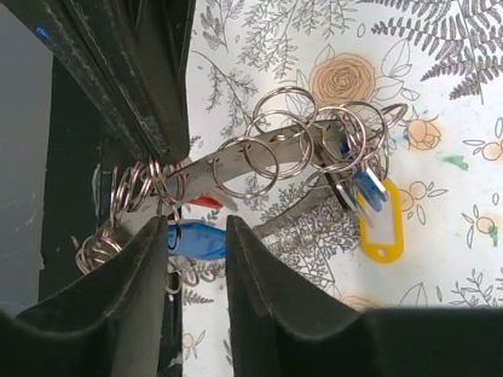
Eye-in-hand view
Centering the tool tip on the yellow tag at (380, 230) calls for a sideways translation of 0.10 meters to the right.
